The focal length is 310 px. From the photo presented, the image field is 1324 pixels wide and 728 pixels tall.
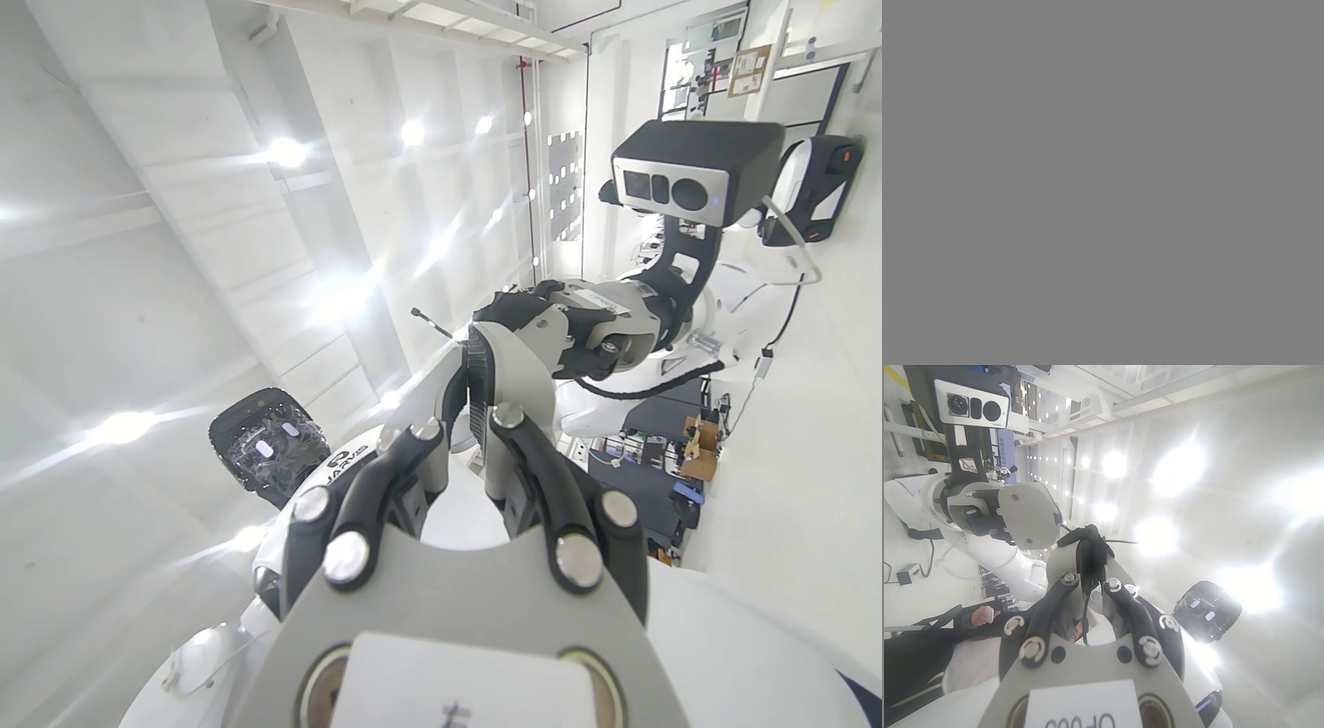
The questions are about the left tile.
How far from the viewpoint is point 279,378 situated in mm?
4131

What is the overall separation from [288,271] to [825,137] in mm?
5052

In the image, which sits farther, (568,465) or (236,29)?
(236,29)

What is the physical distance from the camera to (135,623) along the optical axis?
3398 millimetres

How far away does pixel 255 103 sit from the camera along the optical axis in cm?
363.6

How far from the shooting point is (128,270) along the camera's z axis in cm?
301.2

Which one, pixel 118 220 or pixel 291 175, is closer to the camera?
pixel 118 220

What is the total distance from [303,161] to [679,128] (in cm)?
503.0

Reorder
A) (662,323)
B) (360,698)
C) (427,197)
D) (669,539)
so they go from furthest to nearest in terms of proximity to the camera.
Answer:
(427,197) → (669,539) → (662,323) → (360,698)

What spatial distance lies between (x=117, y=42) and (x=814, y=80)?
5.73 meters

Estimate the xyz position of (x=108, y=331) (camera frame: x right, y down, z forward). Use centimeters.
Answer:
(-348.2, -8.3, 298.6)

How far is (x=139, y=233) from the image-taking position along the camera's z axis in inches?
119.18

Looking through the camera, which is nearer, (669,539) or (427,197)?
(669,539)

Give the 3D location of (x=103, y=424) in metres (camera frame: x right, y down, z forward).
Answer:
(-3.599, 0.829, 3.035)

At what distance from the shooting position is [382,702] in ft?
0.14

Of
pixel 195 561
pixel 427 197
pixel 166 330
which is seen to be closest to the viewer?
pixel 166 330

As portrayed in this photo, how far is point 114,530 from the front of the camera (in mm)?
3188

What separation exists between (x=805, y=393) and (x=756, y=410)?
3.131 feet

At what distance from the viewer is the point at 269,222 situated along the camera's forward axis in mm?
3697

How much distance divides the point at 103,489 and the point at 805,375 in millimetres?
6230

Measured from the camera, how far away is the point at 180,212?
123.07 inches

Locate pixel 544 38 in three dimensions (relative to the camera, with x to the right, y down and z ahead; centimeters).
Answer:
(136.6, -534.3, 543.8)

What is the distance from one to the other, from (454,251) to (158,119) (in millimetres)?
4101
